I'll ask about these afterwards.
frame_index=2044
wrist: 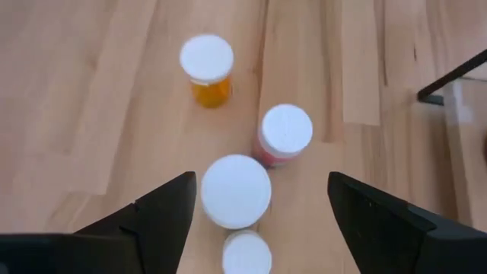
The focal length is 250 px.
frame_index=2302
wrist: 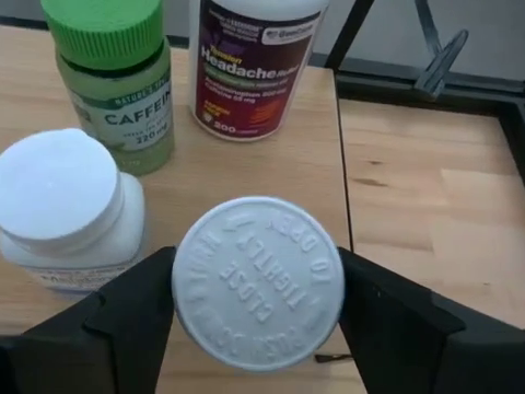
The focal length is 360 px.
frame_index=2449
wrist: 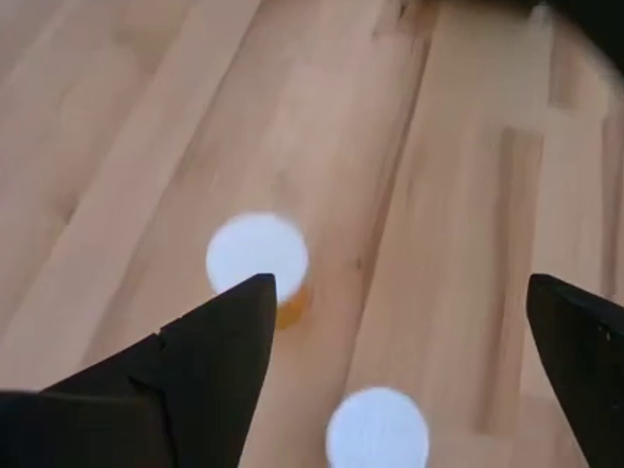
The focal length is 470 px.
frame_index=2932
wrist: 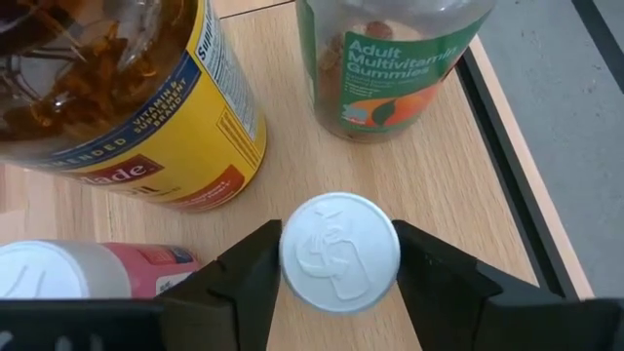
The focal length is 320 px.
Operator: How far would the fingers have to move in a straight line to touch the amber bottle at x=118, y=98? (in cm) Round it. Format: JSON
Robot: {"estimate_cm": 8}
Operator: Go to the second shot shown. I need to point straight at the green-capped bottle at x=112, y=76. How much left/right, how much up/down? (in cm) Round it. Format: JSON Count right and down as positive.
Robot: {"right_cm": -5, "down_cm": -5}
